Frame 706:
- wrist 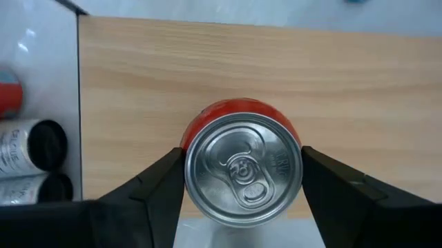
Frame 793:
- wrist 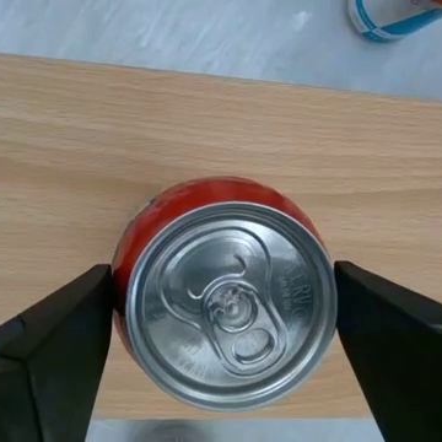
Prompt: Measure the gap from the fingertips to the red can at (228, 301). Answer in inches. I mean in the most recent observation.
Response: 0.3 inches away.

